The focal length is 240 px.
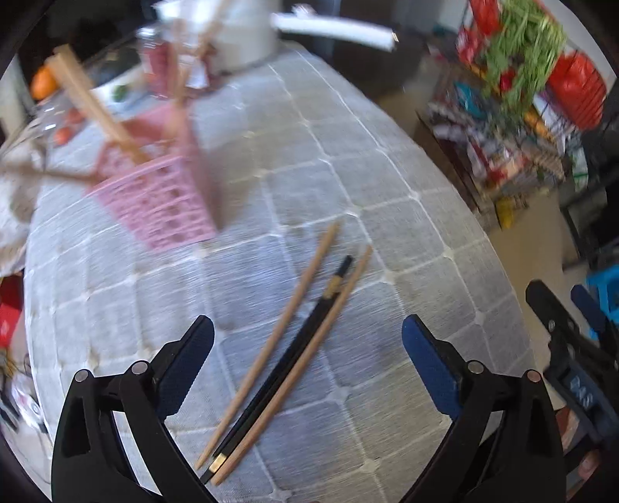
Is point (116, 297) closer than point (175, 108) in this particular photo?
No

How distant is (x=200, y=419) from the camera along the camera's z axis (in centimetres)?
13.7

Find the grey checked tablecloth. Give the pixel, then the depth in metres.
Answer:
[309,163], 0.244 metres

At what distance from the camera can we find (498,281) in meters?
0.197

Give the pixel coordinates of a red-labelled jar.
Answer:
(154, 62)

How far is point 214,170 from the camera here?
233 millimetres

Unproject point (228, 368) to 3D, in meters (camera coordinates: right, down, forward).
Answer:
(-0.060, 0.087, 0.157)

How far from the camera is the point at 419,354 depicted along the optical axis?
8.8cm

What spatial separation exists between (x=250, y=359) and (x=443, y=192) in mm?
262

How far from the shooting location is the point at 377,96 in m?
0.816

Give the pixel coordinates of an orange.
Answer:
(42, 83)

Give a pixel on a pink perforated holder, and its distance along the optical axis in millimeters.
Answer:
[162, 193], 131 millimeters

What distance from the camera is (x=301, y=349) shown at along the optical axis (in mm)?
166

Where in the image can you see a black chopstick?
(284,369)

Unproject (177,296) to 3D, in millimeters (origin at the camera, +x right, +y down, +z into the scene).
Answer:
(-111, 37, 177)

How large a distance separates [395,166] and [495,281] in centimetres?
17.2

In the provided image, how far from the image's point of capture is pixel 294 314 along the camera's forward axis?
17.8 centimetres

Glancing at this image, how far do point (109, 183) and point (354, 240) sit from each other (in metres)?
0.195

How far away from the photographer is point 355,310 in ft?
0.596

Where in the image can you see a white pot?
(240,35)

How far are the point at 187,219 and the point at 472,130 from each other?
49.5 centimetres

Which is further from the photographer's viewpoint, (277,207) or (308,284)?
(277,207)

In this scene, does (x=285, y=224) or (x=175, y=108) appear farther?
(x=285, y=224)
